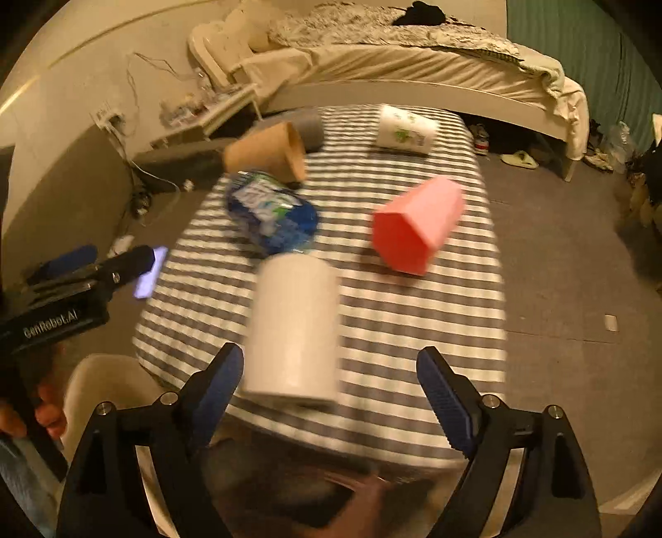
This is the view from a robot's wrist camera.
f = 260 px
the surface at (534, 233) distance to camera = 776 millimeters
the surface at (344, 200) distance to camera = 290 millimeters
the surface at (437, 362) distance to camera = 94 millimeters
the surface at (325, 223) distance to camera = 276 millimeters
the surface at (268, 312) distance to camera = 160 millimeters
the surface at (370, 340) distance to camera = 199 millimeters
